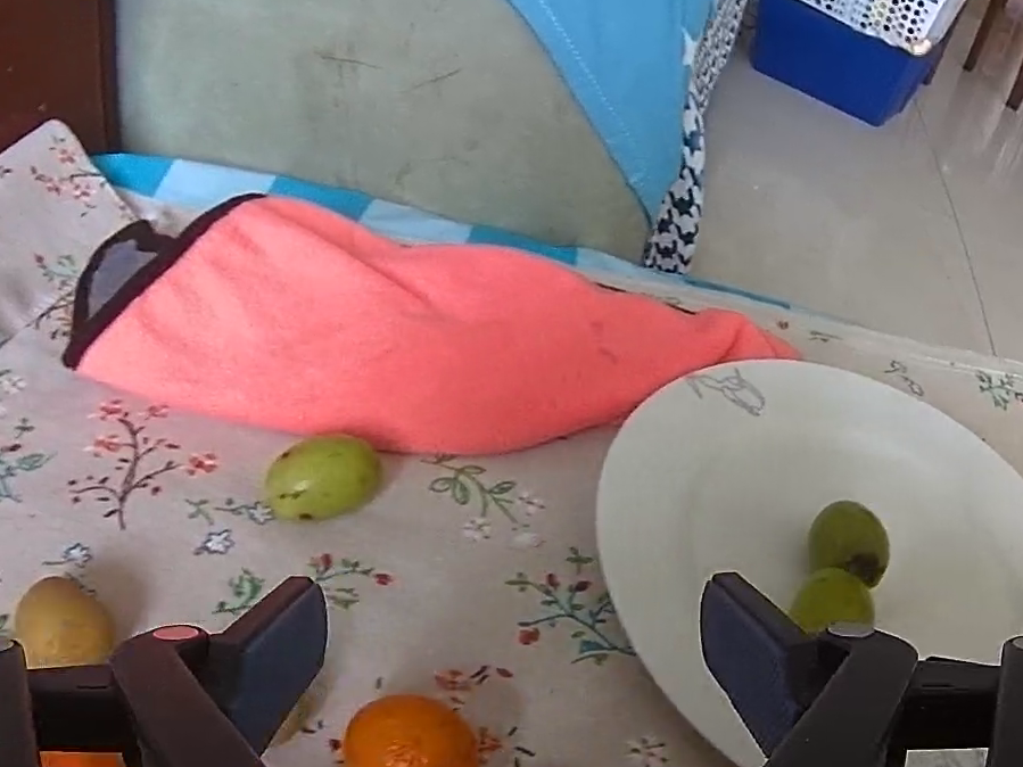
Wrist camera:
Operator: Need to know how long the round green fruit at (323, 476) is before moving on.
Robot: 3.8 centimetres
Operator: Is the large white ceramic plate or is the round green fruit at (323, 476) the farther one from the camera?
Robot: the large white ceramic plate
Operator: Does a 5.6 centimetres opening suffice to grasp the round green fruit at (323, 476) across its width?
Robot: yep
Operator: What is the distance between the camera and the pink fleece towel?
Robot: 30.6 centimetres
